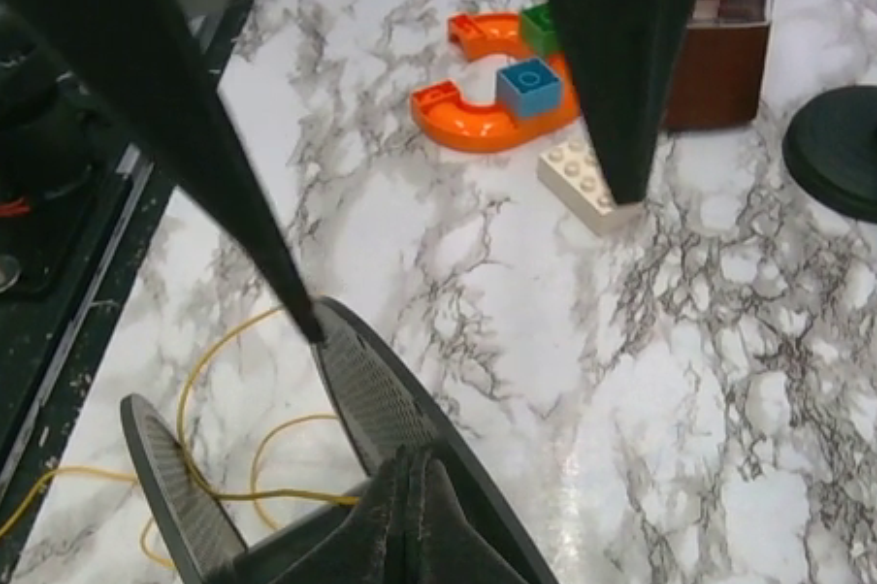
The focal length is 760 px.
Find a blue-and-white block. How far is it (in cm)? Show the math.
Pixel: (528, 86)
Edges: (519, 62), (537, 115)
Apparent size = sqrt((537 - 519)^2 + (115 - 62)^2) = 56 px
Physical size: about 3.8 cm
Depth = focal length * physical size / apparent size = 760 * 3.8 / 56 = 51.6 cm
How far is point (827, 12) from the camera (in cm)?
57.3
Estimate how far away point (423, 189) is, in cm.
49.1
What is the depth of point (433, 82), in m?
0.55
